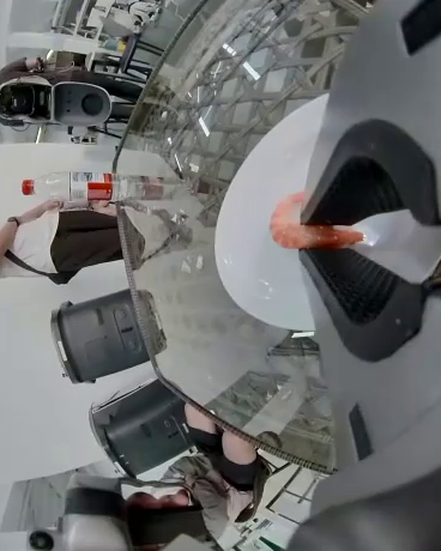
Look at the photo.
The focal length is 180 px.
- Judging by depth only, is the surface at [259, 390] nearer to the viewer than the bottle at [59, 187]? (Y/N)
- Y
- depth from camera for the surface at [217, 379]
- 254 mm
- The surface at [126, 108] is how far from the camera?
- 920 mm
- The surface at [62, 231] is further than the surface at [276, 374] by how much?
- 517 mm
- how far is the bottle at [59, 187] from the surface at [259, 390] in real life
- 444 mm
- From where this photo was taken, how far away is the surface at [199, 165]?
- 183 mm
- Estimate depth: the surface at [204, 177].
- 183 mm
